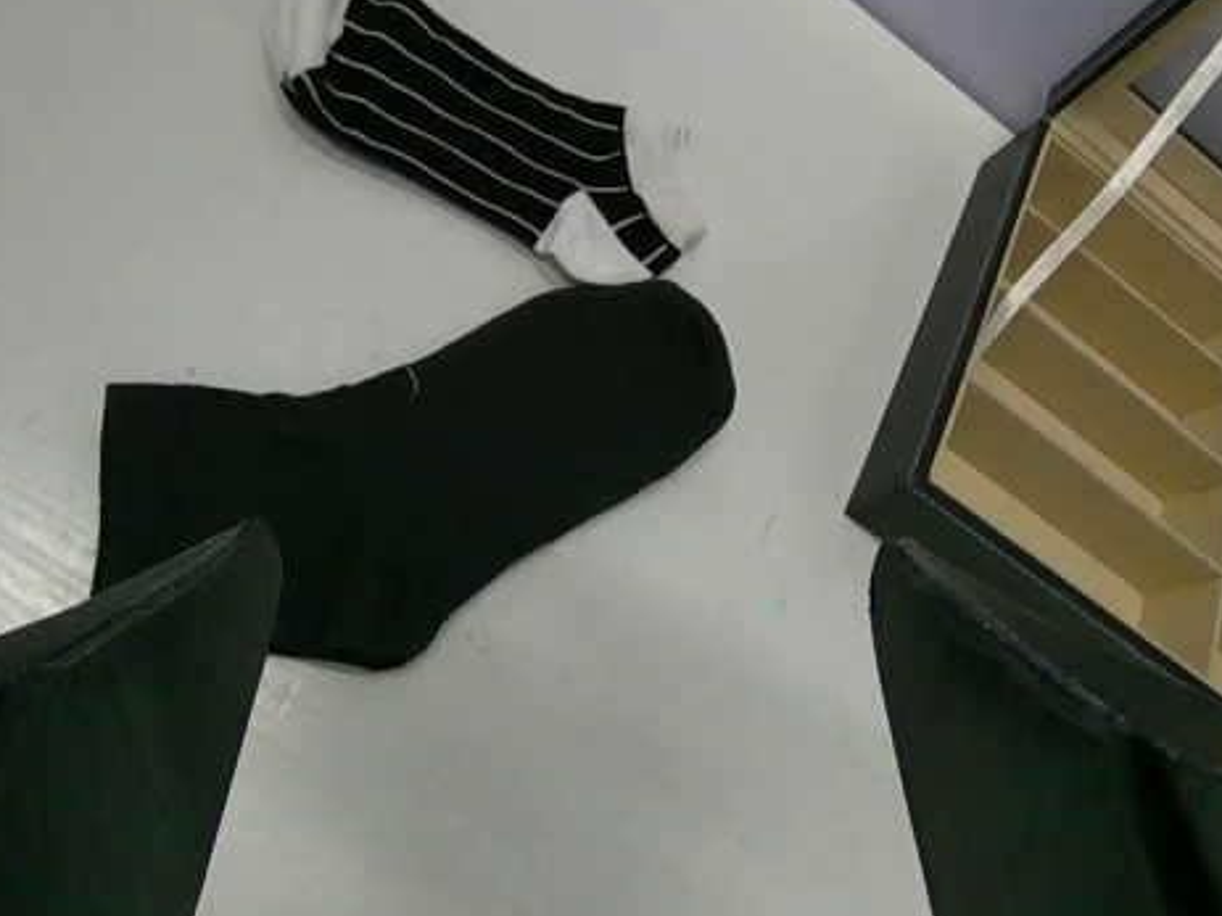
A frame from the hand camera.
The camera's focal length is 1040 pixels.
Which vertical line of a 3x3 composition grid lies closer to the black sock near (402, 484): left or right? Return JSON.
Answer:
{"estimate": "left"}
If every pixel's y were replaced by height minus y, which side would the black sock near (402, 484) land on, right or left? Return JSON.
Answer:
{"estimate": "left"}
